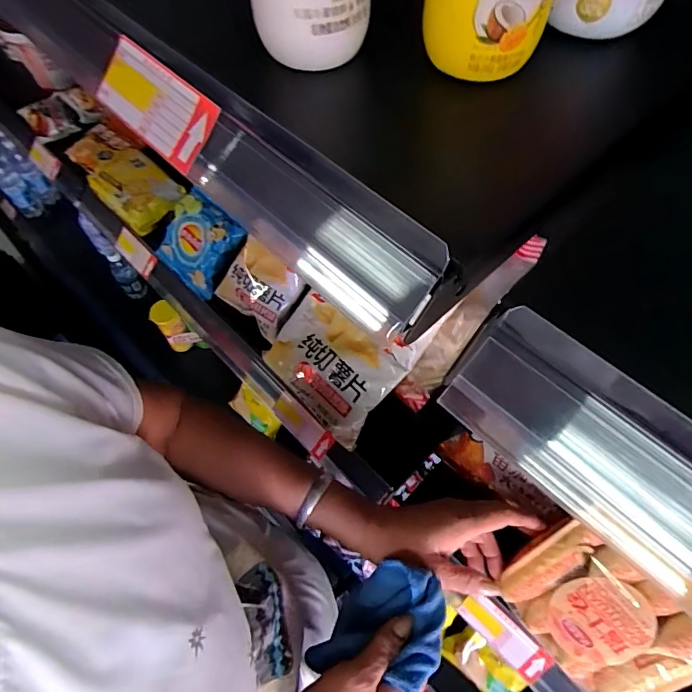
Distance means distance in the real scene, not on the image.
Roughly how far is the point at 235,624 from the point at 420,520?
6.83 inches

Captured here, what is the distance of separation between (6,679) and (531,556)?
1.269 ft

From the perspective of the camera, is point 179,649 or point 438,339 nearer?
point 179,649

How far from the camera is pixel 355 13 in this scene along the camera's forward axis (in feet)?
0.734

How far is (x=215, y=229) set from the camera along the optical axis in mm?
627

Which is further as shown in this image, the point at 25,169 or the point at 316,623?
the point at 25,169

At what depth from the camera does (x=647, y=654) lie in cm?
37.3

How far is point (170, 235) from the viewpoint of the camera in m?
0.658

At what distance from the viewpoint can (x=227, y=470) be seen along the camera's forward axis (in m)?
0.432

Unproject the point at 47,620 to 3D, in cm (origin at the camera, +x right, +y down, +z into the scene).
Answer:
(-13.3, 12.3, 21.0)

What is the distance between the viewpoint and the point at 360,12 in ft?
0.743

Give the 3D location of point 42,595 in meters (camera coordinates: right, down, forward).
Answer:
(-0.137, 0.113, 0.212)

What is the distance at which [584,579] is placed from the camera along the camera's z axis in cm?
38.9

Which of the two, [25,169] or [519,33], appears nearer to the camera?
[519,33]

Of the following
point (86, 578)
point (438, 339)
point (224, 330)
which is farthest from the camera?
point (224, 330)

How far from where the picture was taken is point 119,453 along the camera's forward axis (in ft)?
0.972

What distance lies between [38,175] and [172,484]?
1466mm

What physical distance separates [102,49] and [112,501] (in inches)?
10.40

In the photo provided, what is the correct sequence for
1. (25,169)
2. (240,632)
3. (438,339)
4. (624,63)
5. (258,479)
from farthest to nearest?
(25,169), (438,339), (258,479), (240,632), (624,63)

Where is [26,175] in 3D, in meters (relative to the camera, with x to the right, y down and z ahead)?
(-0.945, -0.505, 1.391)

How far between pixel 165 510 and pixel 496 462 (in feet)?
1.084

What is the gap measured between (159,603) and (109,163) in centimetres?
68.6

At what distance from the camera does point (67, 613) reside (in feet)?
0.718
